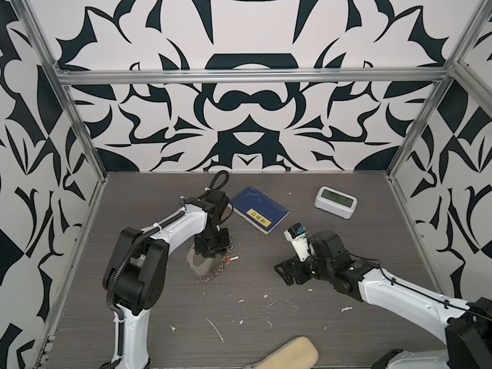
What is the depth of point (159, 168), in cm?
125.2
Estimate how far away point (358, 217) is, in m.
1.09
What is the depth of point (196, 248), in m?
0.88
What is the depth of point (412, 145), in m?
1.14
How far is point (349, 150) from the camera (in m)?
1.20
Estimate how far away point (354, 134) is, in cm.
114.0
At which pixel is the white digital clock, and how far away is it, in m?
(343, 205), 1.070 m
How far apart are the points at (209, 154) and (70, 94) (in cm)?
50.9
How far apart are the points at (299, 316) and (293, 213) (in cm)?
36.8
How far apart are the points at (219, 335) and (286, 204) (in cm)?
51.4
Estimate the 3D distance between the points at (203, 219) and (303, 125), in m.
0.61
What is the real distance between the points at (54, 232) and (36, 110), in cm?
36.7
